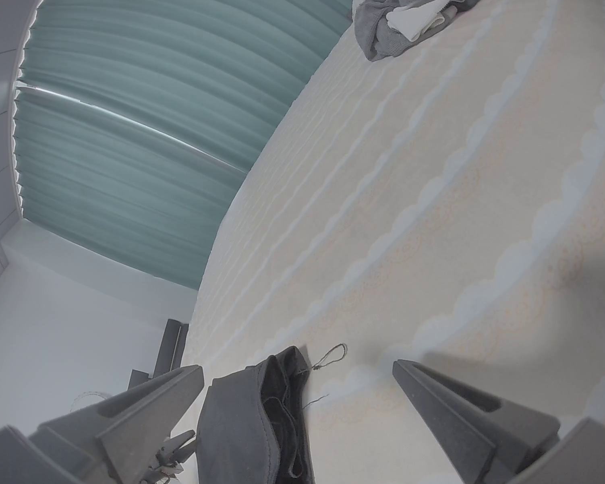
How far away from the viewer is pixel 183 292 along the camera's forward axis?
7.381 feet

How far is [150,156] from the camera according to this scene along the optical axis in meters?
1.36

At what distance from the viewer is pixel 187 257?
6.733ft

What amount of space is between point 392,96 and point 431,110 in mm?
90

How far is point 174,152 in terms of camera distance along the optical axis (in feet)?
4.55

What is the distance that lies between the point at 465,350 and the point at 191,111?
68.35 inches

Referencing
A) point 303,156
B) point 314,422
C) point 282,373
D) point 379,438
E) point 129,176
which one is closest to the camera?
point 379,438

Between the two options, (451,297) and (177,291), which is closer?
(451,297)

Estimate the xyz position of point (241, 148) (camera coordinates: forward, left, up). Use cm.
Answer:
(147.3, 44.8, 70.3)

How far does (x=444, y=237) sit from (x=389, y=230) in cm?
4.5

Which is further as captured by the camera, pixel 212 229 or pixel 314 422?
pixel 212 229

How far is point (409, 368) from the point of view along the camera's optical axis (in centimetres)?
7.5

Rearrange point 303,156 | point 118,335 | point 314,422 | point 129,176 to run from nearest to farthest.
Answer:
point 314,422, point 303,156, point 129,176, point 118,335

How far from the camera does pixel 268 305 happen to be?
0.27 meters

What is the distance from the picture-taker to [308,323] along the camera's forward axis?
0.19 m

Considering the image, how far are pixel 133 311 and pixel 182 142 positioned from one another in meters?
1.85

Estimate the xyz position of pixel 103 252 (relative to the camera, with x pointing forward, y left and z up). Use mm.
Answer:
(1801, 2278, -60)

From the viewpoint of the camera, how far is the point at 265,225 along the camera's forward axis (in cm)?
43.6

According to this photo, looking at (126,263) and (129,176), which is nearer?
(129,176)

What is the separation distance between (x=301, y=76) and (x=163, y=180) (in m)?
1.32

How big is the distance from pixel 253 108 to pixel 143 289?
2.14 metres

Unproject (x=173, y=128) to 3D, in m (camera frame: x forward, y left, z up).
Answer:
(1.276, 0.919, 0.849)

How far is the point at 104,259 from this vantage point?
5.958 feet
